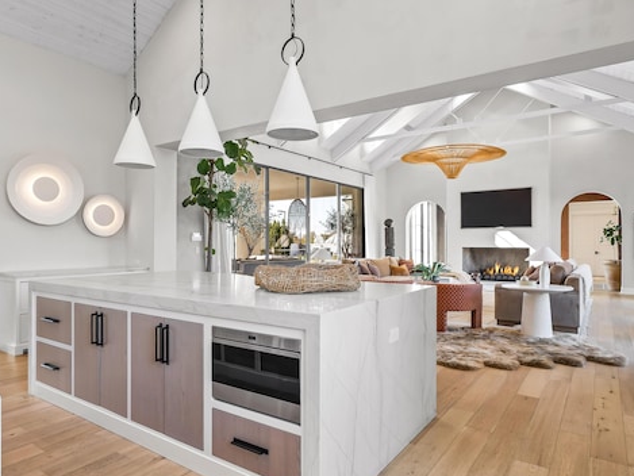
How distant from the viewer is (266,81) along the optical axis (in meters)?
4.09

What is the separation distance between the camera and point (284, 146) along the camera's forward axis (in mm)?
8162

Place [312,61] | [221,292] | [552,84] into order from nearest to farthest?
1. [221,292]
2. [312,61]
3. [552,84]

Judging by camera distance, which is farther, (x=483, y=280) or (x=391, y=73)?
(x=483, y=280)

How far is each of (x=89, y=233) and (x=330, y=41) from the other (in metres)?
3.46

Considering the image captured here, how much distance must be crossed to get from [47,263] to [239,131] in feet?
8.22

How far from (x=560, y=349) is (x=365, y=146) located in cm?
713

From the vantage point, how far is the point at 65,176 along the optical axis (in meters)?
4.86

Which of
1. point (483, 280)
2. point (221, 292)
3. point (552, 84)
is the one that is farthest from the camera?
point (483, 280)

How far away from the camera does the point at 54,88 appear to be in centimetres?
488

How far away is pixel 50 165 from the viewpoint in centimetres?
475

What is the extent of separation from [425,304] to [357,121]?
6791 mm

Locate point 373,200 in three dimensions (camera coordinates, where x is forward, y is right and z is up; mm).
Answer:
(11021, 1398, 902)

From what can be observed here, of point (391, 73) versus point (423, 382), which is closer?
point (423, 382)

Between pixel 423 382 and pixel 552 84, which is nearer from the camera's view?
pixel 423 382

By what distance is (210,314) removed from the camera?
2004mm

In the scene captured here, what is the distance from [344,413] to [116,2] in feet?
15.5

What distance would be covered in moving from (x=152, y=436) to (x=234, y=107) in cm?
305

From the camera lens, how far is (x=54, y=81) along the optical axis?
4882mm

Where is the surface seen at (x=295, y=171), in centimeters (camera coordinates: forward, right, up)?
(849, -40, 125)

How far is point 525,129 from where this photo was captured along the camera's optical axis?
10.0 meters

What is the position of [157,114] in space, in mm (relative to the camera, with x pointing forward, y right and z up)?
(5023, -1754, 1357)

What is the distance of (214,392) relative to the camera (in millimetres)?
1997
